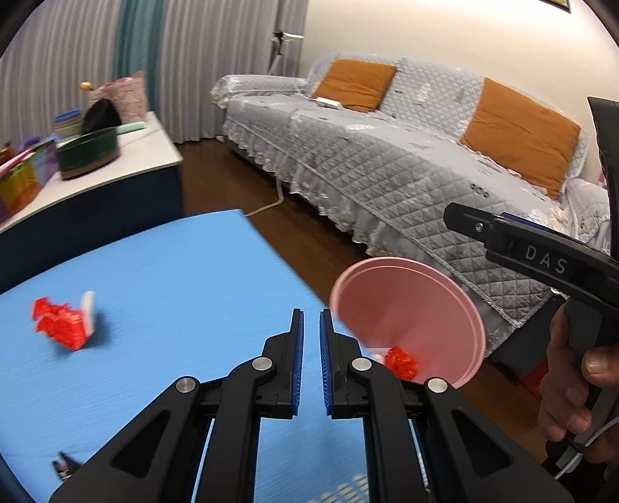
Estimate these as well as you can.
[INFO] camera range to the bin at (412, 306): 0.44 metres
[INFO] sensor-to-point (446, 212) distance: 0.15 metres
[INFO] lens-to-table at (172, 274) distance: 0.27 metres
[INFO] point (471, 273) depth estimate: 0.51 metres
